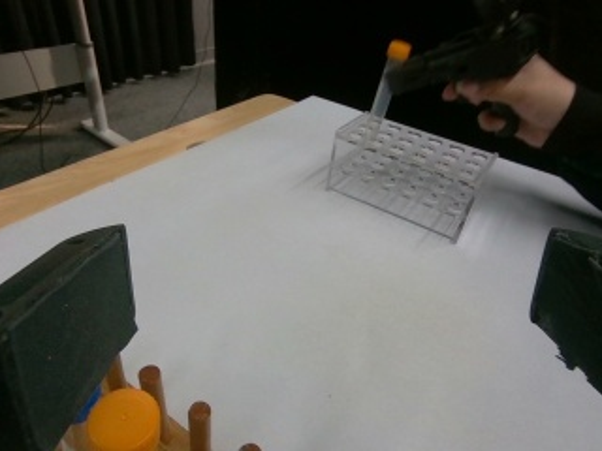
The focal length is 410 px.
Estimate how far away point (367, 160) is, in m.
0.427
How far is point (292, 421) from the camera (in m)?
0.252
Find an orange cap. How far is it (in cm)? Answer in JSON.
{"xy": [123, 427], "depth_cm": 15.9}
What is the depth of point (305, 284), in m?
0.349
